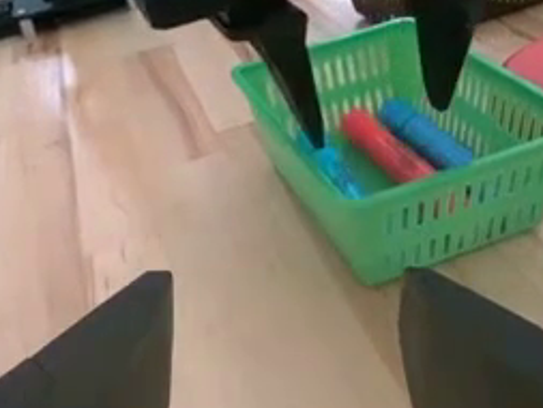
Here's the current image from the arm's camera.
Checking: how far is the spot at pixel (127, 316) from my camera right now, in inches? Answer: 3.3 inches
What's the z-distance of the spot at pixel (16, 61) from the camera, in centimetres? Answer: 61.3 centimetres
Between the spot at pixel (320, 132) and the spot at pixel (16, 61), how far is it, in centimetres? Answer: 41.0 centimetres
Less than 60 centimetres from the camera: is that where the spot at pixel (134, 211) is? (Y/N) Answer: Y
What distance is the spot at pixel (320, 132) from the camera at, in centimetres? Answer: 30.7 centimetres
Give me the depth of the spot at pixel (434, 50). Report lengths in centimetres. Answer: 31.0 centimetres
